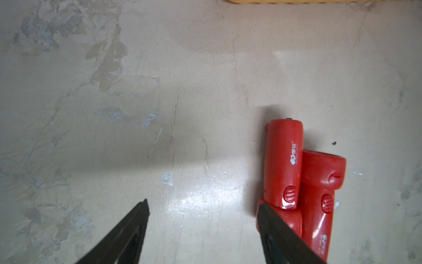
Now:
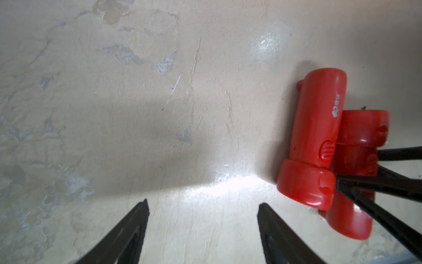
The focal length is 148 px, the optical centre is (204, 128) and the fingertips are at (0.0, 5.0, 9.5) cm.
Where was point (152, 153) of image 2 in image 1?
[140, 194]
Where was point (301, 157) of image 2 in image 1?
[270, 200]
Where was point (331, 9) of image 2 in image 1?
[296, 57]
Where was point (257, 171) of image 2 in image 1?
[233, 206]
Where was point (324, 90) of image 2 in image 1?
[283, 139]
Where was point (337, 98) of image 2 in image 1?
[294, 147]
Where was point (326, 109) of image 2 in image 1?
[285, 158]
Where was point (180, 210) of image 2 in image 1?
[165, 242]
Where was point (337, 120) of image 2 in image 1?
[296, 166]
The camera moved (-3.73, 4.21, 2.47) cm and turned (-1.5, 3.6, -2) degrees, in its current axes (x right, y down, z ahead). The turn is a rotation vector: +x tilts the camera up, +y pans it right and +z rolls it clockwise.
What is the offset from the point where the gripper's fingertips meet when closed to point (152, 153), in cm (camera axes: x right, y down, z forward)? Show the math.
Same point in image 1: (140, 194)
Lens distortion: small, but non-square pixels can throw off triangulation
Depth by eye ≈ 14.5 cm
Right of the camera = (x − centre x) × depth / focal length = (152 − 204) × 14.5 / 148 = -5.1 cm
Down from the camera = (y − centre y) × depth / focal length = (153 − 128) × 14.5 / 148 = 2.4 cm
Offset = (right, down, depth) − fingertips = (-5.1, 2.4, 14.5) − (0.0, 5.0, 9.5) = (-5.1, -2.6, 5.0) cm
If I closed now, would that point be between the fingertips? no
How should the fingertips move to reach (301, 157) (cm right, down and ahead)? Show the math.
Same point in image 1: (270, 200)
Lens distortion: small
With the camera's turn undone = (270, 200) rotated by (1.5, -3.6, 2) degrees = (256, 196)
Parallax in x = 256 − 301 = -45 px
Pixels from centre = 256 − 204 = 52 px
Depth = (focal length × move right − pixels from centre × move ahead) / parallax = (148 × (-3.73) − 52 × 2.47) / (-45) = (-552.04 − 128.44) / (-45) = -680.48 / (-45) = 15.1 cm
Right of the camera ≈ 9.9 cm
Down from the camera ≈ 2.8 cm
Offset = (right, down, depth) − fingertips = (9.9, 2.8, 15.1) − (0.0, 5.0, 9.5) = (9.9, -2.2, 5.6) cm
If I closed now, would that point be between the fingertips? no
